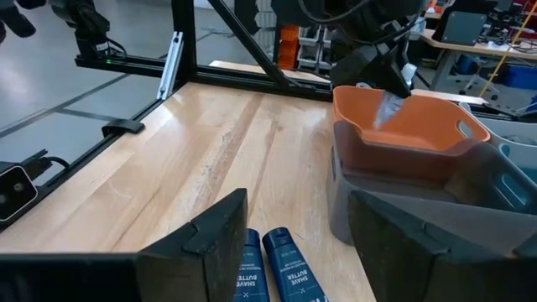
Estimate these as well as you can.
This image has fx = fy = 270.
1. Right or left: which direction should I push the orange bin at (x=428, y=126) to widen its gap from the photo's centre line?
right
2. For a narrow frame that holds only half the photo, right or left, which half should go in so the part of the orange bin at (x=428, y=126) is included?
right
